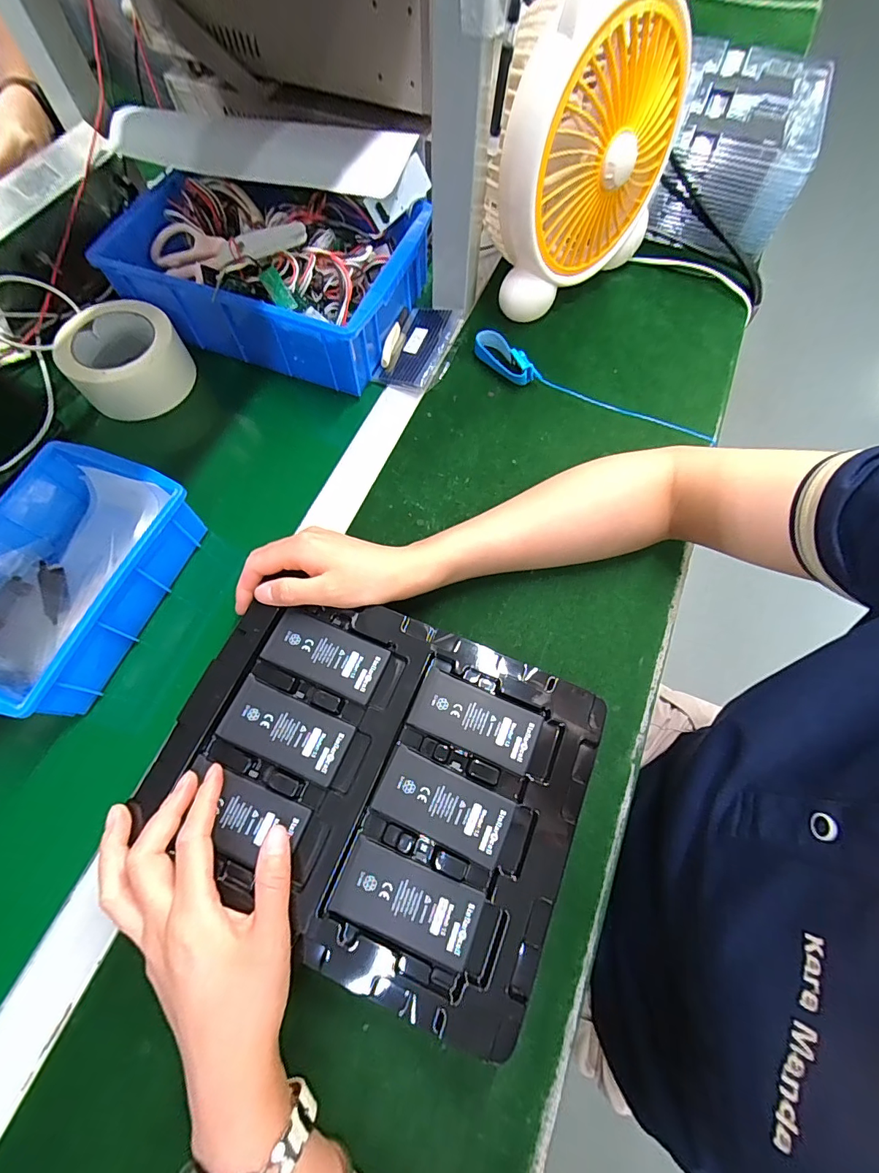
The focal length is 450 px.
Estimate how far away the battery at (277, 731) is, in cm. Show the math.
Edges: (231, 704), (341, 759)
True size ≈ 8.6 cm
Size in pixels = √((341 - 231)² + (759 - 704)²) = 123 px
Distance = focal length × true size / size in pixels = 450 × 8.6 / 123 = 31.5 cm
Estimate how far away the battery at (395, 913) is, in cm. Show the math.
Edges: (340, 872), (474, 938)
True size ≈ 9.2 cm
Size in pixels = √((474 - 340)² + (938 - 872)²) = 149 px
Distance = focal length × true size / size in pixels = 450 × 9.2 / 149 = 27.8 cm
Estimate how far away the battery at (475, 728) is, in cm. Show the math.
Edges: (418, 693), (534, 748)
True size ≈ 9.1 cm
Size in pixels = √((534 - 418)² + (748 - 693)²) = 128 px
Distance = focal length × true size / size in pixels = 450 × 9.1 / 128 = 32.0 cm
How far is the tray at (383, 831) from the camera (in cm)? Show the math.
Edges: (178, 715), (559, 888)
True size ≈ 28.3 cm
Size in pixels = √((559 - 178)² + (888 - 715)²) = 418 px
Distance = focal length × true size / size in pixels = 450 × 28.3 / 418 = 30.5 cm
